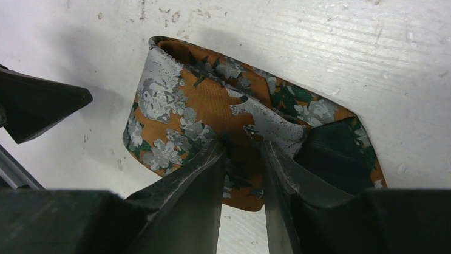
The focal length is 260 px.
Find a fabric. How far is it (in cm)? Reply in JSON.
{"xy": [208, 98], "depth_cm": 14.0}
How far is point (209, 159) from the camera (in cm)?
11.1
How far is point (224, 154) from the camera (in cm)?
13.7
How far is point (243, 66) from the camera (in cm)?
17.1
